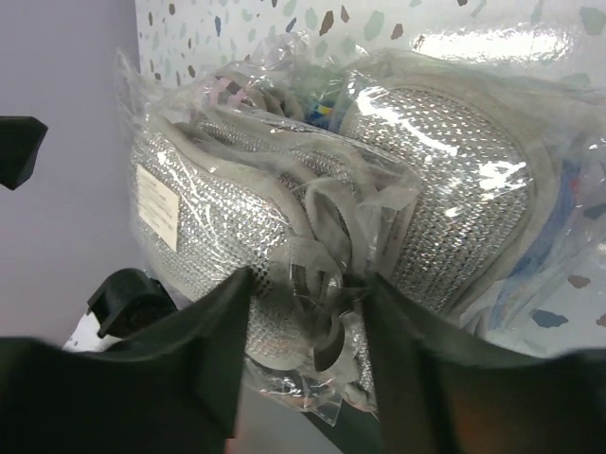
Tell me the distance from the camera to pixel (55, 244). -> 64.7 cm
How much distance separates the camera from pixel (12, 320)? -> 63.8 cm
How far from pixel (55, 244) is pixel (327, 178)? -> 69.2 cm
In terms of distance to the camera, which is greater: pixel (317, 39) or pixel (327, 178)? -> pixel (317, 39)
Is pixel (468, 347) less than 10 cm from the camera? Reply YES or NO. -> YES
